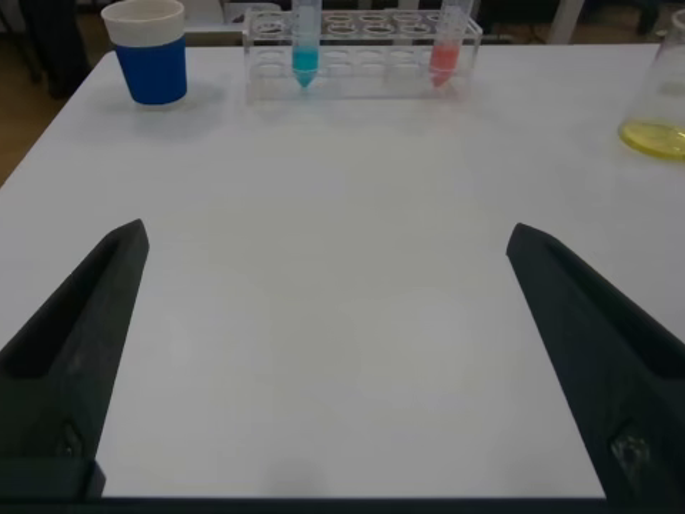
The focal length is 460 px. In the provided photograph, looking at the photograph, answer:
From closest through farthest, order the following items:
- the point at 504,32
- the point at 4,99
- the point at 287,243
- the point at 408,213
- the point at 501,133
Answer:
the point at 287,243, the point at 408,213, the point at 501,133, the point at 4,99, the point at 504,32

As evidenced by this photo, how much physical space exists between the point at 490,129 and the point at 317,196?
209 millimetres

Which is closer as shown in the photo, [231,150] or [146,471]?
[146,471]

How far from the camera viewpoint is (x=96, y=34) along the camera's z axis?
2628 millimetres

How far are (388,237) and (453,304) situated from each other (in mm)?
71

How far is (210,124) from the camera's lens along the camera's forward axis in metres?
0.45

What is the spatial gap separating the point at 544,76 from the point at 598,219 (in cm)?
27.8

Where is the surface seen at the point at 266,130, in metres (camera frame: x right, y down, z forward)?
(-0.075, -0.124, 0.447)

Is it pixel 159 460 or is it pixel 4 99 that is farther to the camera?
pixel 4 99

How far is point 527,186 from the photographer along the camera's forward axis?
40.5 cm

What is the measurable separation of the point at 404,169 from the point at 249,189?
0.452 feet

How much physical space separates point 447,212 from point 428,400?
16.7 cm

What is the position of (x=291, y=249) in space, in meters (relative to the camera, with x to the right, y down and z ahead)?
(-0.037, -0.006, 0.327)

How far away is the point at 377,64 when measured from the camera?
55.4 cm

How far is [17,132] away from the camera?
5.787 feet

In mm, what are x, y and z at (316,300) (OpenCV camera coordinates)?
(-17, 28, 296)

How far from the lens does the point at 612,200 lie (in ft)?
1.31

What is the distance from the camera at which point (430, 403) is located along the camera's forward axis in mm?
251

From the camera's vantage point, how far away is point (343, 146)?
43.5cm

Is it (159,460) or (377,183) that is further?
(377,183)

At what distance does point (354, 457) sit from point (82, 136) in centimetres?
38.5

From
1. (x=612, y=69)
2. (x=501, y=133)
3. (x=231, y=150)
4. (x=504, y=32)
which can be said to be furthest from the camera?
(x=504, y=32)

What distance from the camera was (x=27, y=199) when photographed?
0.34m
